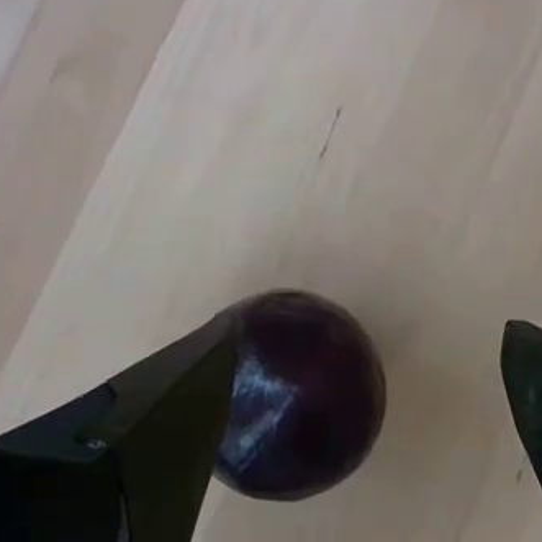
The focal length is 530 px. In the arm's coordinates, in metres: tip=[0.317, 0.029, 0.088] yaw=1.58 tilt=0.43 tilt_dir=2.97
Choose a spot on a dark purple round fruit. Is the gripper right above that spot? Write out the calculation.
Dark purple round fruit: pixel (295, 392)
Spot straight below the gripper: (341, 327)
Offset right in the picture ≈ -0.015 m
Offset up in the picture ≈ -0.018 m
Picture right, in the arm's axes = (cos(yaw), sin(yaw)) = (cos(1.58), sin(1.58)) = (-0.009, 1.000)
Picture up, in the arm's axes = (-sin(yaw), cos(yaw)) = (-1.000, -0.009)
Move = offset right × picture right + offset up × picture up = -0.015 × (-0.009, 1.000) + (-0.018) × (-1.000, -0.009) = (0.018, -0.015) m
Goal = tip + move = (0.317, 0.029) + (0.018, -0.015) = (0.335, 0.014) m
Distance to move = √(0.018² + (-0.015)²) = 0.023 m
Lined up (within 0.02 m)? 0.023 ≥ 0.02, so no
